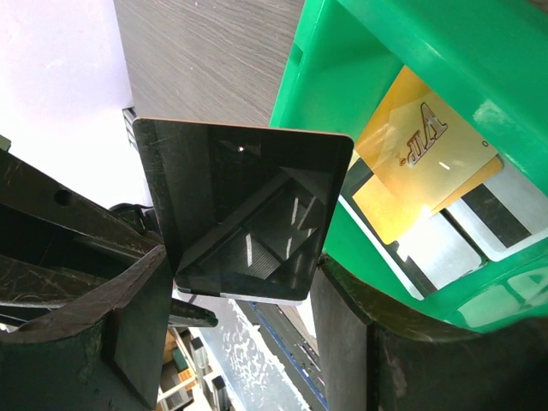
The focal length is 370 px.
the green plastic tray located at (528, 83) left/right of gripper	Right
